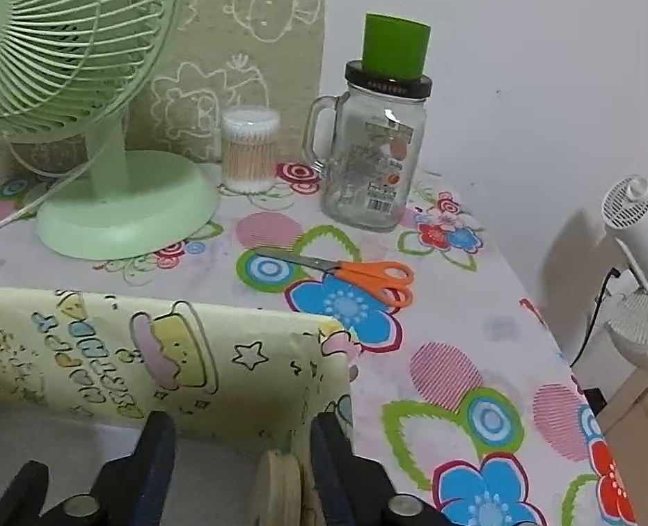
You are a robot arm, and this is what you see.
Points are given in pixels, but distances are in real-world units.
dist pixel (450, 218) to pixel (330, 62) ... 20.6 cm.
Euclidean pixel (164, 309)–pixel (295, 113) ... 35.9 cm.
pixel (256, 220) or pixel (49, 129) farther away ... Pixel (256, 220).
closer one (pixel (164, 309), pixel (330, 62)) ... Pixel (164, 309).
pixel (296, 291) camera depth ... 31.3 cm.
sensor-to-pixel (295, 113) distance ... 45.7 cm.
